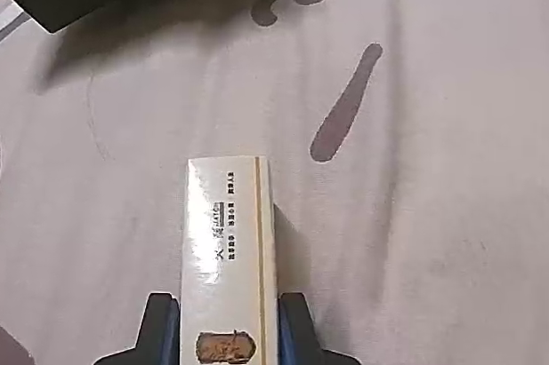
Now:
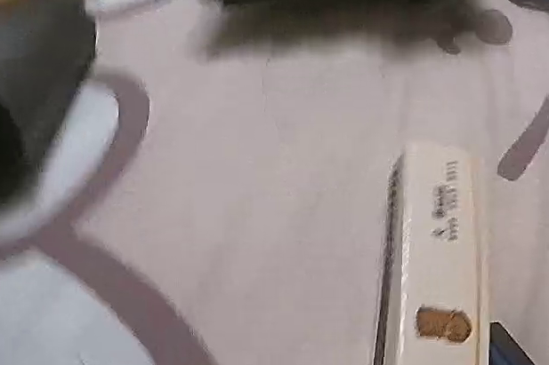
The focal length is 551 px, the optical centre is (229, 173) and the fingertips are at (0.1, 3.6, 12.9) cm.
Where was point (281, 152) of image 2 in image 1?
[102, 177]
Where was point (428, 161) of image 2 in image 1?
[207, 178]
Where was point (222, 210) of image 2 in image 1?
[57, 247]
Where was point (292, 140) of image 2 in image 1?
[113, 161]
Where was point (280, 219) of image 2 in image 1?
[102, 249]
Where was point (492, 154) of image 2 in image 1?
[302, 135]
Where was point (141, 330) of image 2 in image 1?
out of view
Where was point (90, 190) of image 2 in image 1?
out of view
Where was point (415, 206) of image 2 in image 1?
[195, 230]
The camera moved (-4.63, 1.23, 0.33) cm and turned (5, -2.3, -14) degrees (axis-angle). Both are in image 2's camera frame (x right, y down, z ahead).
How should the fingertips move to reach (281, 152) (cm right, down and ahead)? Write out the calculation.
Match in image 1: (102, 177)
Lens distortion: small
With the camera's turn undone = (102, 177) rotated by (-5, 2.3, 14) degrees = (122, 196)
Shift in x = 122 - 281 = -159 px
Pixels from centre = 122 - 229 = -107 px
Depth = (focal length * move right - pixels from centre * move ahead) / shift = (551 * (-4.63) - (-107) * 0.33) / (-159) = (-2551.13 - (-35.31)) / (-159) = -2515.82 / (-159) = 15.8 cm
Right of the camera = (x - centre x) * depth / focal length = (281 - 229) * 15.8 / 551 = 1.5 cm
Down from the camera = (y - centre y) * depth / focal length = (152 - 173) * 15.8 / 551 = -0.6 cm
From the fingertips = (right, down, depth) - fingertips = (1.5, -0.6, 15.8) - (0.1, 3.6, 12.9) = (1.4, -4.2, 2.9) cm
Between the fingers? no
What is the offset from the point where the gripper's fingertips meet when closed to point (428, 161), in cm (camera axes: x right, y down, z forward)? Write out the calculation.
Match in image 1: (207, 178)
Lens distortion: small
With the camera's turn undone = (207, 178) rotated by (-5, 2.3, 14) degrees = (222, 223)
Shift in x = 222 - 428 = -206 px
Pixels from centre = 222 - 229 = -7 px
Depth = (focal length * move right - pixels from centre * move ahead) / shift = (551 * (-4.63) - (-7) * 0.33) / (-206) = (-2551.13 - (-2.31)) / (-206) = -2548.82 / (-206) = 12.4 cm
Right of the camera ≈ 4.7 cm
Down from the camera ≈ -0.3 cm
From the fingertips = (right, down, depth) - fingertips = (4.7, -0.3, 12.4) - (0.1, 3.6, 12.9) = (4.6, -3.9, -0.5) cm
Between the fingers? no
